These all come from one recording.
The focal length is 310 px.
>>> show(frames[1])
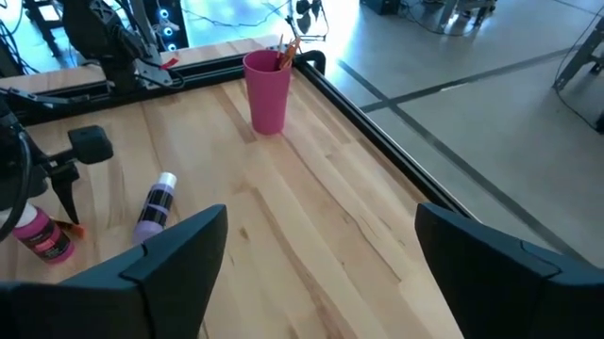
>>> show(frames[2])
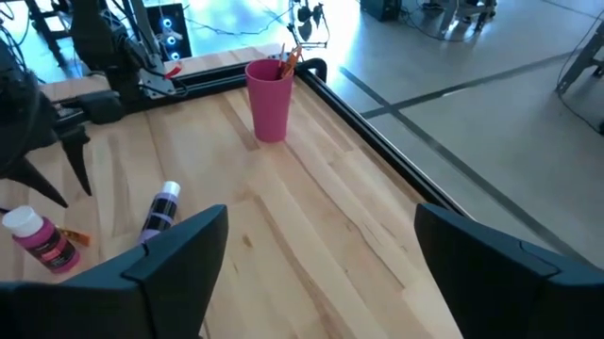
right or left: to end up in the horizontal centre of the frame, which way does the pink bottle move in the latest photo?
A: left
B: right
B
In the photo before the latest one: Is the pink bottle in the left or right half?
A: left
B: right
A
